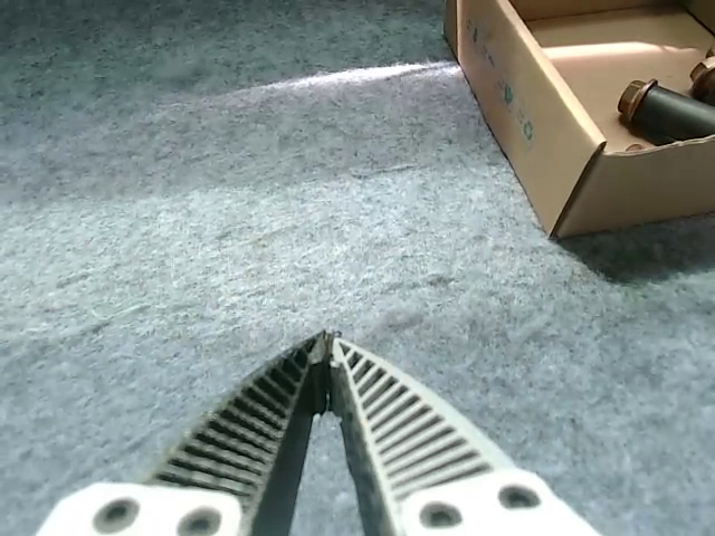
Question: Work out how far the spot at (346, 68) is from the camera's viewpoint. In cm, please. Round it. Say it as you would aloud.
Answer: twenty-seven centimetres

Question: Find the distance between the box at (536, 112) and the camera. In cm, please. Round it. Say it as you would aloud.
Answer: twenty centimetres

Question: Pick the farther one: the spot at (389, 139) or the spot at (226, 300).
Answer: the spot at (389, 139)

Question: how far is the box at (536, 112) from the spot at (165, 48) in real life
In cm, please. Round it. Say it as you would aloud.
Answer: twenty-one centimetres

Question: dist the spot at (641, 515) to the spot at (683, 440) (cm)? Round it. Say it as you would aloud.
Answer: three centimetres

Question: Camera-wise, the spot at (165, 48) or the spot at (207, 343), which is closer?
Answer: the spot at (207, 343)

